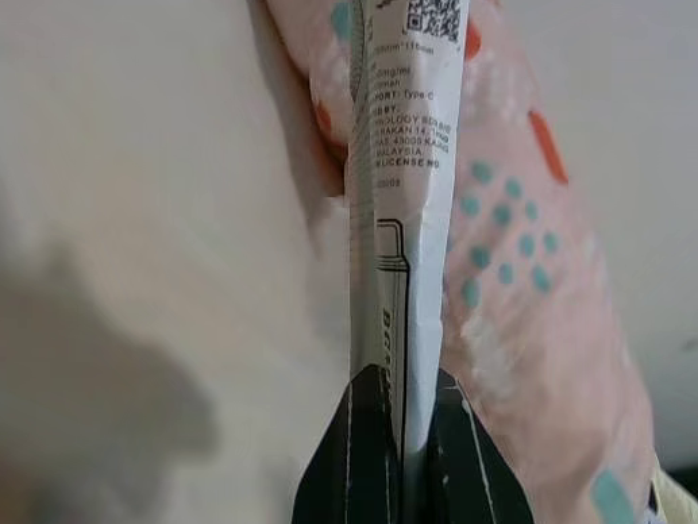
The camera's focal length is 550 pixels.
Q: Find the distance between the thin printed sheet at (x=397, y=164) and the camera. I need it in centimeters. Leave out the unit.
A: 8.1
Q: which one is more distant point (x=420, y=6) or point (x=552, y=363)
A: point (x=552, y=363)
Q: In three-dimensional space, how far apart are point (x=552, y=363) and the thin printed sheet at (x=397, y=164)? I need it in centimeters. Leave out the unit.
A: 27.1
